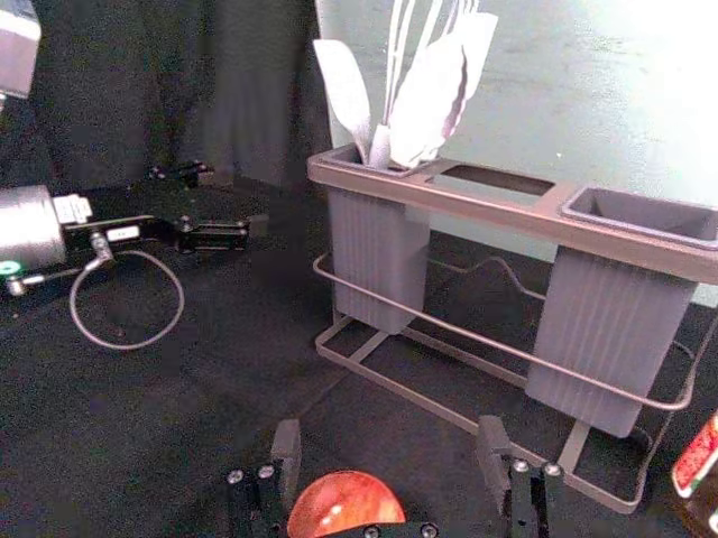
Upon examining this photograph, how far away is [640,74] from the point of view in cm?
61.2

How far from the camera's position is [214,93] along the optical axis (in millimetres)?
827

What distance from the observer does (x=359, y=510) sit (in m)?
0.221

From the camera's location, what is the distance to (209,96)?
0.824 metres

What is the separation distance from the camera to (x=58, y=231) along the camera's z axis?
0.304m

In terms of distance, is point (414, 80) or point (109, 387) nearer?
point (414, 80)

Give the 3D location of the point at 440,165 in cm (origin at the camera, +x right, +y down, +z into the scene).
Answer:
(5.2, -6.6, 27.8)

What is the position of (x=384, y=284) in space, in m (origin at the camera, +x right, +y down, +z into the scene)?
(0.018, 0.010, 0.303)

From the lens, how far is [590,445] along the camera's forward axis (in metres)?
0.287

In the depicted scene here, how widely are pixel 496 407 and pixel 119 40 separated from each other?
747 millimetres

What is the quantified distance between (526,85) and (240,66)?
20.19 inches

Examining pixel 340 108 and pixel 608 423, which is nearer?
pixel 608 423

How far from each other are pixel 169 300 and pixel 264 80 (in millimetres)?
573

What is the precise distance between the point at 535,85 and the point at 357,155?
521 millimetres

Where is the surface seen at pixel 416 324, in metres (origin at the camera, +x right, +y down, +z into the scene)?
(0.053, 0.049, 0.399)

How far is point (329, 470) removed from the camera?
280 mm

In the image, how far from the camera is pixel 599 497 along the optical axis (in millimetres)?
255

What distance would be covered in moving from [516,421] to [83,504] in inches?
11.07

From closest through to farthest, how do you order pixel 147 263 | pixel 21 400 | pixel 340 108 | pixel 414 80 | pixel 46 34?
1. pixel 414 80
2. pixel 340 108
3. pixel 21 400
4. pixel 147 263
5. pixel 46 34

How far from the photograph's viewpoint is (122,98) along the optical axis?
714 mm

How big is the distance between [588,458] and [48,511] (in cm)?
33.2

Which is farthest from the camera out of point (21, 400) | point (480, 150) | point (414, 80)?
point (480, 150)

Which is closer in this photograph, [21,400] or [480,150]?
[21,400]
